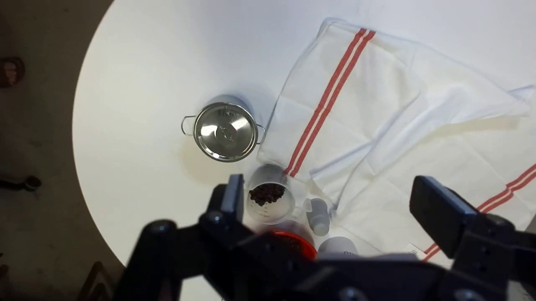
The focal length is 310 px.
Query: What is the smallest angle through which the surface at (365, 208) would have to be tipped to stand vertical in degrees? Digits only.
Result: 86
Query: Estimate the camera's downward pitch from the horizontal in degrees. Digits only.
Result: 69
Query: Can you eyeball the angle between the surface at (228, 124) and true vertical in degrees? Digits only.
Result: 87
